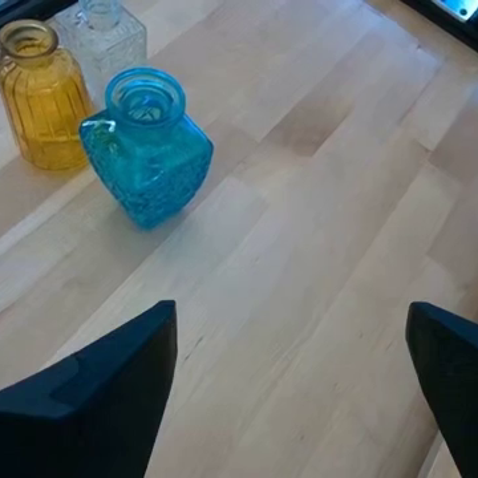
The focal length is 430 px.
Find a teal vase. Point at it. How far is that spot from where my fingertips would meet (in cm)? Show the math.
Where the fingertips would meet: pixel (291, 318), depth ~ 11.0 cm
Teal vase: pixel (146, 150), depth ~ 27.0 cm
Forward = object depth - fingertip depth = 27.0 - 11.0 = 16.0 cm
Right of the fingertips ~ -7.6 cm
Down from the fingertips ~ -7.7 cm
Total distance = sqrt(forward**2 + right**2 + down**2) = sqrt(16.0**2 + (-7.6)**2 + (-7.7)**2) = 19.3 cm
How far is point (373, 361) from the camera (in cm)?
35.0
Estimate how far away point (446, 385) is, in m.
0.09
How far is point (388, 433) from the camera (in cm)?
32.9
